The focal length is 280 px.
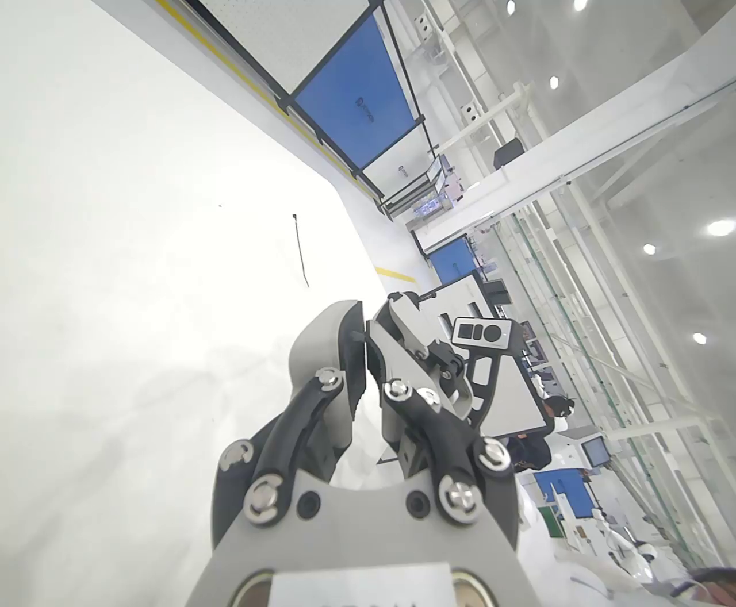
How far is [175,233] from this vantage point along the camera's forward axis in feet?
0.764

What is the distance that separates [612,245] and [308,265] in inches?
204.71

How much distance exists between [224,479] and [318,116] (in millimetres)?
2719

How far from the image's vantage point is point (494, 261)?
4.719 m

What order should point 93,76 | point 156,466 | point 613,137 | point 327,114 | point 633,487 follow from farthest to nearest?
1. point 633,487
2. point 613,137
3. point 327,114
4. point 93,76
5. point 156,466

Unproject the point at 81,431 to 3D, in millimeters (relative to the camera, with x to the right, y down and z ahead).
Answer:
(-151, 59, 134)

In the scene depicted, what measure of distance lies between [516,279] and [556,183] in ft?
6.014

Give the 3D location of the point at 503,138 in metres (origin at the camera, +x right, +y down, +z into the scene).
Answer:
(2.320, -3.037, 4.291)

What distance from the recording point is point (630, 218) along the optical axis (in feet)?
11.479

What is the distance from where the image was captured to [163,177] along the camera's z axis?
0.245 meters

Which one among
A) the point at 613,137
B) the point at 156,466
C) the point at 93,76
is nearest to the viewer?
the point at 156,466

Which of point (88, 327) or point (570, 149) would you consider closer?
point (88, 327)

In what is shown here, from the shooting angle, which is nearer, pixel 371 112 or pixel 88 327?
pixel 88 327

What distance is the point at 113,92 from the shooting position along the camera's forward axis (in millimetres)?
231

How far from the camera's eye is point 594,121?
2.667m

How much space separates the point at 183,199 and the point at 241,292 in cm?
10.5

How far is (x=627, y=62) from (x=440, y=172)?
208.4cm

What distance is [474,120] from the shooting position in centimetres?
421.2

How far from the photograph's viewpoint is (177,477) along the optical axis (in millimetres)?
160

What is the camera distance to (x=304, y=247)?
42.1 cm

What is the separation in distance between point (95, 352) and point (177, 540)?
0.120 metres

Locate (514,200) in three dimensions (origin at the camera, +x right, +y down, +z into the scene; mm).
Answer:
(1972, -1576, 3379)

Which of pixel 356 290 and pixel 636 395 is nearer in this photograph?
pixel 356 290
